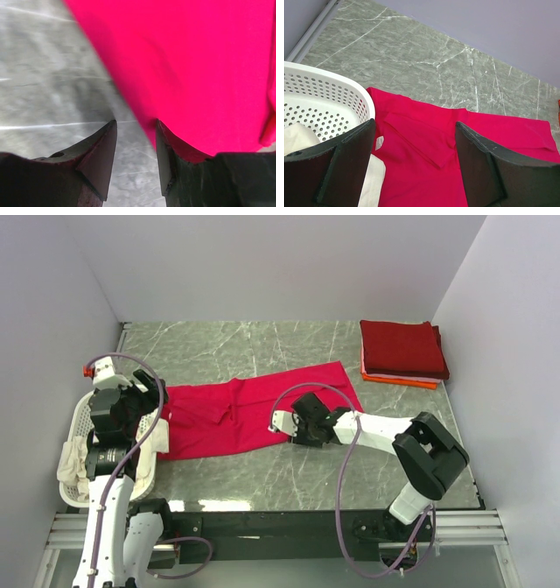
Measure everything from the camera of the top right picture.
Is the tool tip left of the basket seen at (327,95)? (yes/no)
No.

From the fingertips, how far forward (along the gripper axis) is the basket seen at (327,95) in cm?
14.5 cm.

